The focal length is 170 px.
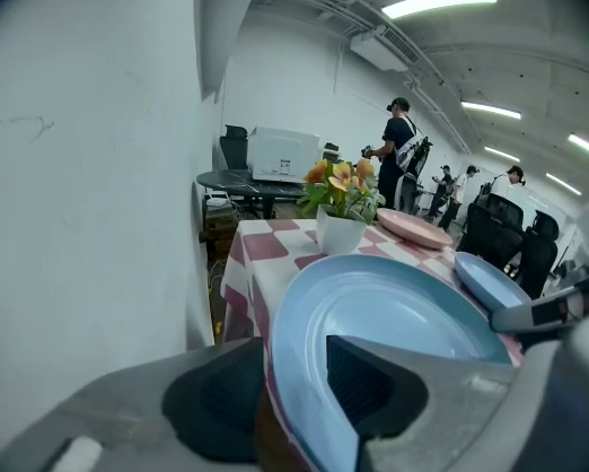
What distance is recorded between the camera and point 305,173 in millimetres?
801

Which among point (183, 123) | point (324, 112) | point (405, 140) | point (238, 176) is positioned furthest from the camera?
point (324, 112)

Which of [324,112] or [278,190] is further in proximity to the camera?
[324,112]

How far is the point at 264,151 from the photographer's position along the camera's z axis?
706 mm

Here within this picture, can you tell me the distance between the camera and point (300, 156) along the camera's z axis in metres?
0.76

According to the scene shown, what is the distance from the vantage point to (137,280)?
14.7cm

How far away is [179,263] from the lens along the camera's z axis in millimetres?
385

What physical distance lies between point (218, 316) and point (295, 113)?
2.77 meters

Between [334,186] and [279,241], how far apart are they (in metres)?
0.13

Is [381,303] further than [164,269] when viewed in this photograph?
No

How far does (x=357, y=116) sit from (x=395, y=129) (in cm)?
177.7

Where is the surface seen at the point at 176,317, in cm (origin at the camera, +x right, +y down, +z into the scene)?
(-23.2, 15.7, 27.0)

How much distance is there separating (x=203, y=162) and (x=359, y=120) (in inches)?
113.94

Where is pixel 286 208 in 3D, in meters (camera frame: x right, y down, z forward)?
(-0.133, -0.442, 2.694)

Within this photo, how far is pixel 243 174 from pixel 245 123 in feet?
5.51

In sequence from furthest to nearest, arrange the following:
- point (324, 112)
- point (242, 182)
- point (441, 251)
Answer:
point (324, 112) > point (242, 182) > point (441, 251)

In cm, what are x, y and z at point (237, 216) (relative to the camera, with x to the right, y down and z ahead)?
(-52.3, -18.6, 151.7)

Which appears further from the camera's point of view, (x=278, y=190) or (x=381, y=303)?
(x=278, y=190)

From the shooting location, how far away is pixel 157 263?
225 mm

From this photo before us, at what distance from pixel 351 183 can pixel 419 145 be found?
5.840ft

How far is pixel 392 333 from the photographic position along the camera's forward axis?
12.6 centimetres

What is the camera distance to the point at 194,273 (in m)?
0.60

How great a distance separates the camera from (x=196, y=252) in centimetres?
73.3
